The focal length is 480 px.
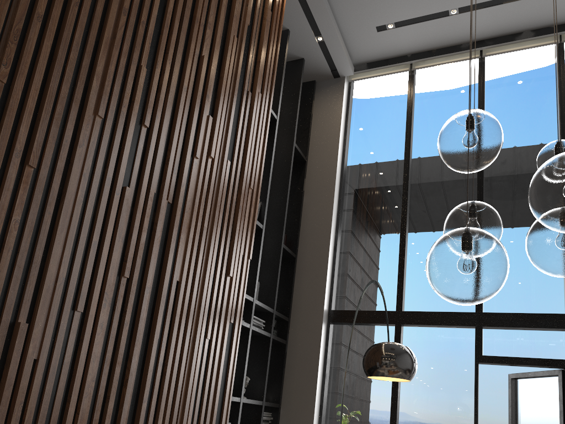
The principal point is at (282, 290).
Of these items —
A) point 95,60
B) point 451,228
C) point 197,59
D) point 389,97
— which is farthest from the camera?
point 389,97

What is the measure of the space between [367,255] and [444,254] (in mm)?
4666

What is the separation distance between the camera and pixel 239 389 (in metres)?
4.83

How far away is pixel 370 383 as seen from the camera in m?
5.58

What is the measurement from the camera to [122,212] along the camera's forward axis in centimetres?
306

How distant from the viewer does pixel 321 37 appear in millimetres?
6000

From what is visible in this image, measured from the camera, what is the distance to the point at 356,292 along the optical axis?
595 cm

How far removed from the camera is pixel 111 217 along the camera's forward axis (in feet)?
9.74

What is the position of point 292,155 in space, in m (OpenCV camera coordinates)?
(0.12, -1.67, 5.97)

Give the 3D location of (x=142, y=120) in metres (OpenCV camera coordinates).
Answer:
(-0.95, -1.15, 3.26)

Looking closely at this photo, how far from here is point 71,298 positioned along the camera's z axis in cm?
271

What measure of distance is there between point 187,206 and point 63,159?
45.6 inches

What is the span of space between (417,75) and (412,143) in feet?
3.33

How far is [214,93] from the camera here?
409cm

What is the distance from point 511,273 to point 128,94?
14.0ft

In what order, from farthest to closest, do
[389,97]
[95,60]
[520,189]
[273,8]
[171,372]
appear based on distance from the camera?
1. [389,97]
2. [520,189]
3. [273,8]
4. [171,372]
5. [95,60]

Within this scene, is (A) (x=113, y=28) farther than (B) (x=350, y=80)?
No

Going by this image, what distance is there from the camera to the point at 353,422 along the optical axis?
18.2 feet

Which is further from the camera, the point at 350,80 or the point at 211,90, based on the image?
the point at 350,80

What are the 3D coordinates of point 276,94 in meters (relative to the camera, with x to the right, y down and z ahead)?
(-0.07, -2.30, 5.68)

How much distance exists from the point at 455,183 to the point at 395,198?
2.38 feet

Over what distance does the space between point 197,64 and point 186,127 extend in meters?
0.57

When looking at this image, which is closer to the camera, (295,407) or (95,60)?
(95,60)
